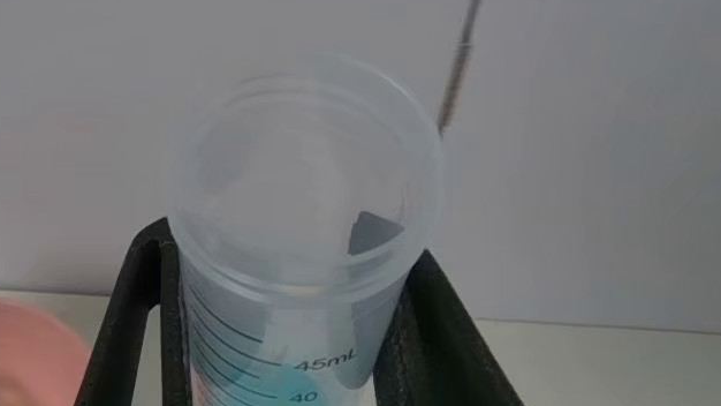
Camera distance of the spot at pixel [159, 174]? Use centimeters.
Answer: 38.9
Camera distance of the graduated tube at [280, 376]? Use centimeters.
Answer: 10.6
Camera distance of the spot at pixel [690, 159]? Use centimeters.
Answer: 40.3
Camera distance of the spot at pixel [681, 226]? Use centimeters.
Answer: 43.8
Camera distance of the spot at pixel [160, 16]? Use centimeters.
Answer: 32.3
